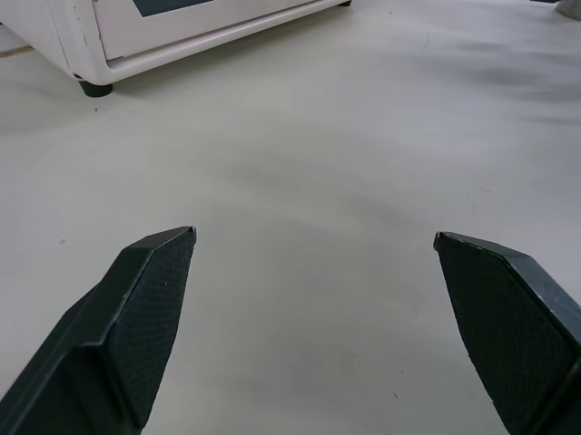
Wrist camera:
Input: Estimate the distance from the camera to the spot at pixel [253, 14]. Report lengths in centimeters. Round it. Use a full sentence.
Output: The depth of the spot at pixel [253, 14] is 29 centimeters.
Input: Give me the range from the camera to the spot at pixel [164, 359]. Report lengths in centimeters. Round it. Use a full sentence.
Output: The spot at pixel [164, 359] has a depth from the camera of 8 centimeters.
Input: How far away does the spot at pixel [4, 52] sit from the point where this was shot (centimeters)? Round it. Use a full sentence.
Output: The distance from the camera to the spot at pixel [4, 52] is 28 centimeters.
